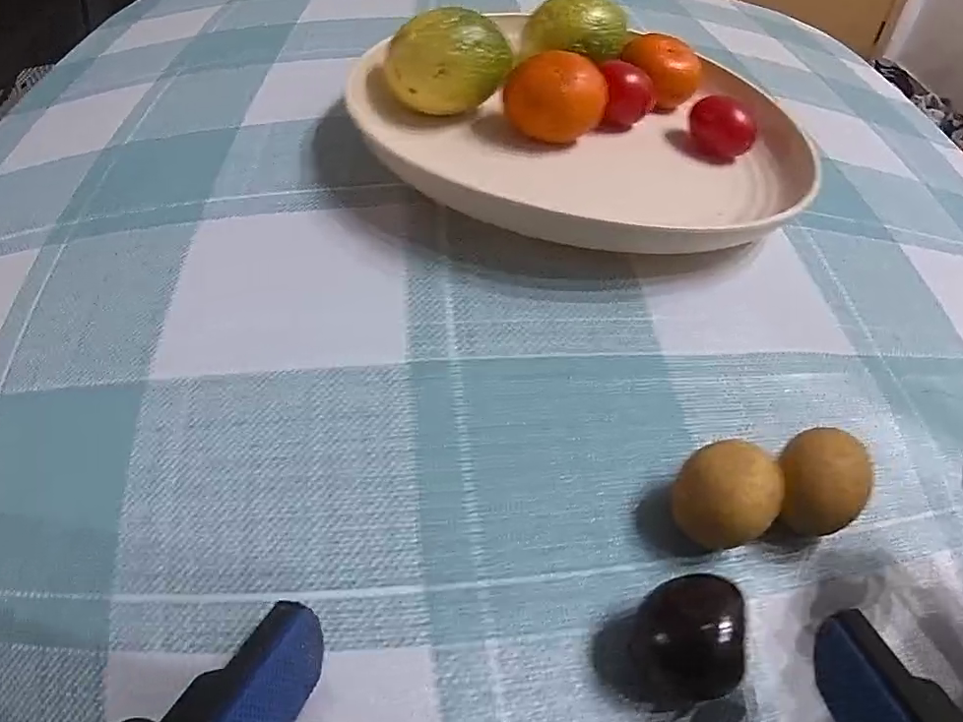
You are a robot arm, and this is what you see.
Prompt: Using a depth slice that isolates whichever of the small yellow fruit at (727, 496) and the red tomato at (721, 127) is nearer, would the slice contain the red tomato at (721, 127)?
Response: no

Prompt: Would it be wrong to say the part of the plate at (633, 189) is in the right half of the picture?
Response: no

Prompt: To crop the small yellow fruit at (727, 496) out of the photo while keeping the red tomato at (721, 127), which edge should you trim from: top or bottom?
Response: bottom

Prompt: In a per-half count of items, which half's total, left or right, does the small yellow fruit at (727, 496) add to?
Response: right

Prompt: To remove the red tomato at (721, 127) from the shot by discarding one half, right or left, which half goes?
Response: right

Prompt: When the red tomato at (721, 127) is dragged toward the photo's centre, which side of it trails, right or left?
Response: right

